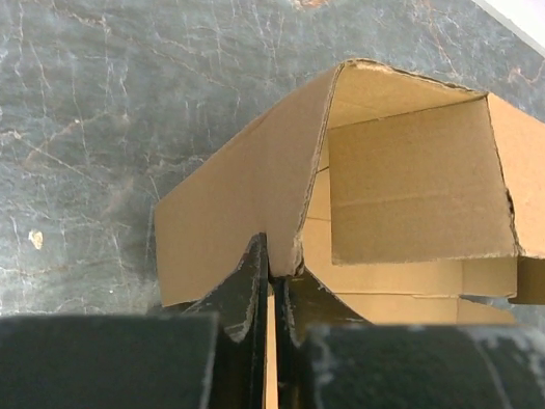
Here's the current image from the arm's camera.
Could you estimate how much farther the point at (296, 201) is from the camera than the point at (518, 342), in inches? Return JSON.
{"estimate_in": 3.7}
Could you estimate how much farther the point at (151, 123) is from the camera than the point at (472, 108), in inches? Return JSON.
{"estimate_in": 3.8}
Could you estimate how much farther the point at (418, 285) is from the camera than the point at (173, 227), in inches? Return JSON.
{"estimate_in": 5.5}
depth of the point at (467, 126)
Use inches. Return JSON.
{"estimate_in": 6.4}
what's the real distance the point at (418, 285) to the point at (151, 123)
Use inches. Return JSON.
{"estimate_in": 10.4}
